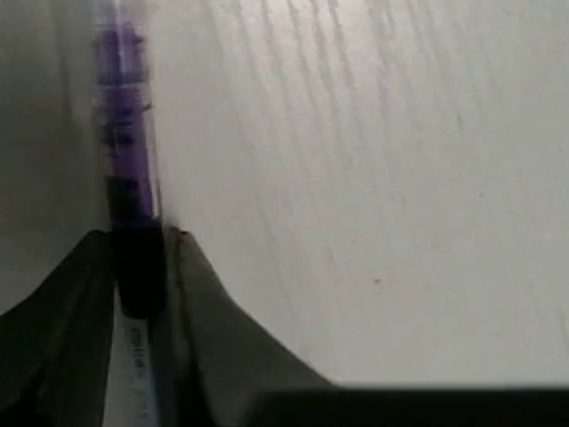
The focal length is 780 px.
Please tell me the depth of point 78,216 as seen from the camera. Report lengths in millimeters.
144 mm
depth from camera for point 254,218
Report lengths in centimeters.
15.2 cm
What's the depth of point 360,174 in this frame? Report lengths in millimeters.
153 mm
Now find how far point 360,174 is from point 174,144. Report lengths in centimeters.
3.6 cm
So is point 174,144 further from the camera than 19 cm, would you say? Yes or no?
No
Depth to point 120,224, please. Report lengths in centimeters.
14.2 cm
